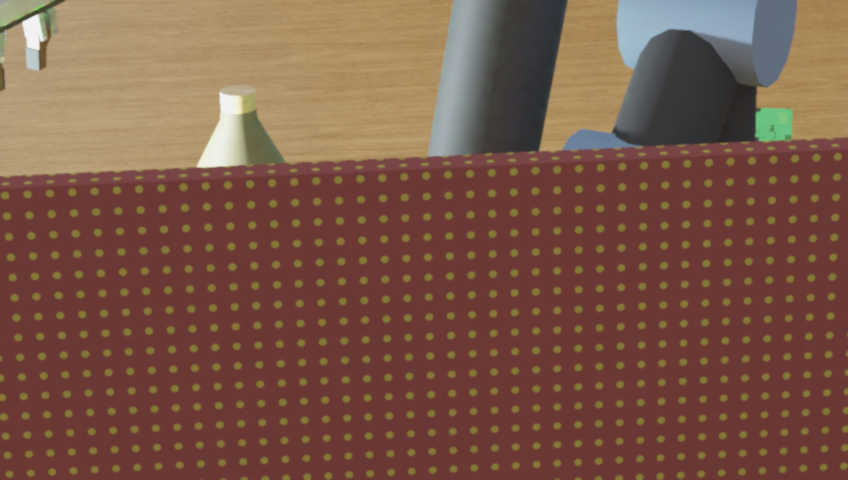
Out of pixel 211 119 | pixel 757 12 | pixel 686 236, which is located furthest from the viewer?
pixel 211 119

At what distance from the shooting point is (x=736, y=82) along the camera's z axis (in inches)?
64.83

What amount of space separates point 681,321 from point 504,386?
4.28 inches

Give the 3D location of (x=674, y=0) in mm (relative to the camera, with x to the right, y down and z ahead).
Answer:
(171, -164, 1627)

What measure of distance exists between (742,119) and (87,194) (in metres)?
0.542

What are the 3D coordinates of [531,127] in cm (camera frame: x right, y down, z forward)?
(7.9, -8.3, 175.0)

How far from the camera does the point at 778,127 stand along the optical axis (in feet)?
6.638

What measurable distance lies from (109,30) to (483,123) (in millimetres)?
3745

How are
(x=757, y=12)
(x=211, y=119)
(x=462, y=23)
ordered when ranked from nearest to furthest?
(x=757, y=12), (x=462, y=23), (x=211, y=119)

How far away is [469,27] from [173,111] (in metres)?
3.177

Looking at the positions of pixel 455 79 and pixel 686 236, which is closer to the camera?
pixel 686 236

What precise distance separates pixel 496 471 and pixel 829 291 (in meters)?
0.220

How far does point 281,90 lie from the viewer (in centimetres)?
495.4

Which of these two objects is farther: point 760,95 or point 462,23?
point 760,95

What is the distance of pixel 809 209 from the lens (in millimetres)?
1352

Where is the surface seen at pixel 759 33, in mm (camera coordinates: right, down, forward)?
(228, -140, 1617)

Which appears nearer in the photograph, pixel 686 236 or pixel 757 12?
pixel 686 236

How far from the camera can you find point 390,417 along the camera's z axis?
54.34 inches

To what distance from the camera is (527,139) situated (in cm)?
175.3

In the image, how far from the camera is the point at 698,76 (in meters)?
1.616

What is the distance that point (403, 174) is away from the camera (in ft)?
4.349

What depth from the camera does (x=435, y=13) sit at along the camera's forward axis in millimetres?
5455

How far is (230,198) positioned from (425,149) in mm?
3278
